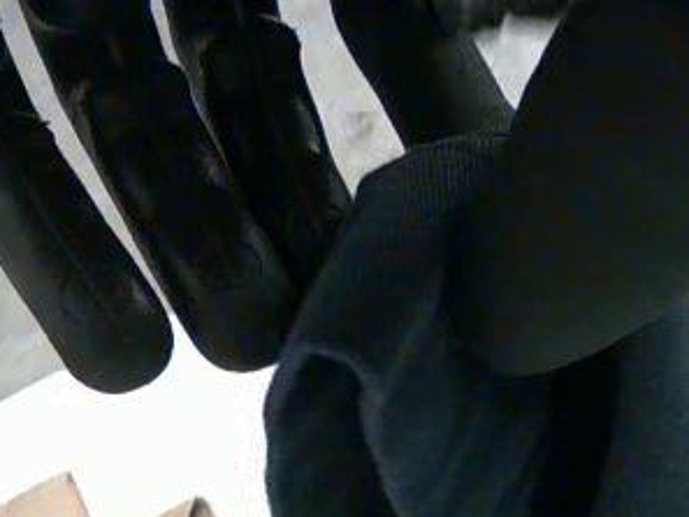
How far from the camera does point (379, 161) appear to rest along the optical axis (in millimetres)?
829

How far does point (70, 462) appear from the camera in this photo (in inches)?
22.43

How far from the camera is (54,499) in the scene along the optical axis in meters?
0.459

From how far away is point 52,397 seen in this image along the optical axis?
666mm

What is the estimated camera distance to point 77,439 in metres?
0.597
